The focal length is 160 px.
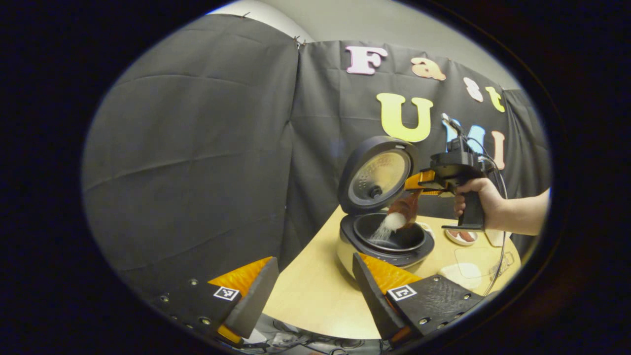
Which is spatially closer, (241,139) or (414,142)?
(241,139)

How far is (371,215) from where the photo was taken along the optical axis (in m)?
0.484

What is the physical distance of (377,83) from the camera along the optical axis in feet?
2.449

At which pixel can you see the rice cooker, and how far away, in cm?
(382, 236), 48.8 cm

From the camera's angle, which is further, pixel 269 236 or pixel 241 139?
pixel 269 236

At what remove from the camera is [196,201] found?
0.523 m

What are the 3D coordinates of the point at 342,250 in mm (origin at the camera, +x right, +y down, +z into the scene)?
(76, 225, 409)

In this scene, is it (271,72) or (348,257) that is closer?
(348,257)

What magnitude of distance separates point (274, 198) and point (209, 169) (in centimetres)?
43.2

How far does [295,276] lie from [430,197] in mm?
890

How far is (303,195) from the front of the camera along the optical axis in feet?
3.332

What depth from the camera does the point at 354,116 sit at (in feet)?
2.781

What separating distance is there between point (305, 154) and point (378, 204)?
0.612 m

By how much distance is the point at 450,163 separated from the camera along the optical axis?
7.26 inches

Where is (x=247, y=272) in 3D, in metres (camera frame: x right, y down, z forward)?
(-0.057, 0.085, 0.100)

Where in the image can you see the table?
(310, 301)

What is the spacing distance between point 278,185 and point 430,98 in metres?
1.153

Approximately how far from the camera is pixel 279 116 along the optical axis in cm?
83.7

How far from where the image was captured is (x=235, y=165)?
673 millimetres
